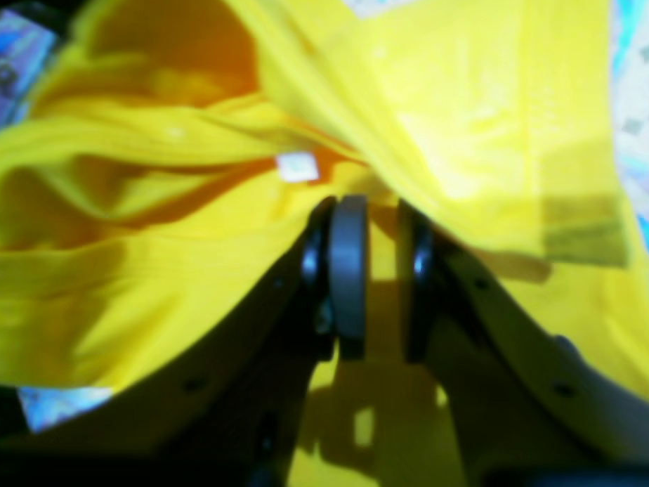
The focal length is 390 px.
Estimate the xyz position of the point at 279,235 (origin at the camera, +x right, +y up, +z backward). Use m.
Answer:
(-0.016, 0.003, -0.149)

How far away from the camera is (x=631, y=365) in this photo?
0.113 m

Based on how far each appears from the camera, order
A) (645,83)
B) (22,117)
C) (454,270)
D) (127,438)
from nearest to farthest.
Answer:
(127,438) → (454,270) → (645,83) → (22,117)

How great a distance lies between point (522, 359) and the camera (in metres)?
0.058

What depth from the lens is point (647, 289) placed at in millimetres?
116

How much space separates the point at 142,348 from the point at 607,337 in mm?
169

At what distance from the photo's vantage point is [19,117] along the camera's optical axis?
0.696 ft

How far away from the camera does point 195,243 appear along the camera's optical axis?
15.7cm

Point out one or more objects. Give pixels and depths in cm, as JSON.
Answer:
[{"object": "small white tag", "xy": [296, 168], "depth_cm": 14.9}]

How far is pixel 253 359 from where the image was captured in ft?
0.215

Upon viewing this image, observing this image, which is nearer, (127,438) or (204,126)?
(127,438)

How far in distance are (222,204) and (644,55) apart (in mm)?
179

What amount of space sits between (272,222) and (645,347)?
138 mm

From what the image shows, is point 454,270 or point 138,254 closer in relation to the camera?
point 454,270

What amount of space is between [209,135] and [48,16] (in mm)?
129

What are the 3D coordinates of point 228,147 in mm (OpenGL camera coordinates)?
(-35, 36, -149)

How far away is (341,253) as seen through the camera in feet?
0.300

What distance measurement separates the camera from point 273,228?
0.151 m
